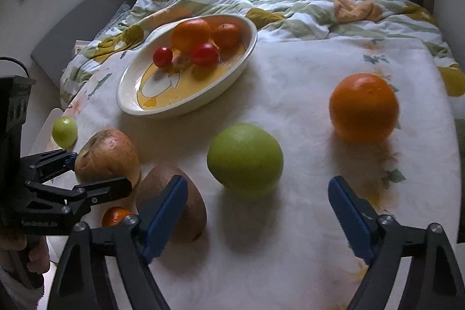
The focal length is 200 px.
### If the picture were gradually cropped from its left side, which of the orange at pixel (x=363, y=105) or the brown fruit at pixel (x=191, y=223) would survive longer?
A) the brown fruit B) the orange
B

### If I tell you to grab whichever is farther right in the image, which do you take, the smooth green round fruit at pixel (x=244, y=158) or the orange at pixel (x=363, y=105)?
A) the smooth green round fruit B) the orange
B

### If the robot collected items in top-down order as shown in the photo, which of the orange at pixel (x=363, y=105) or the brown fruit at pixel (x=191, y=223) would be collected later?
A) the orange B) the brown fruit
B

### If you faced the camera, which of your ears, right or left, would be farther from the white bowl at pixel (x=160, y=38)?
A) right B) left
B

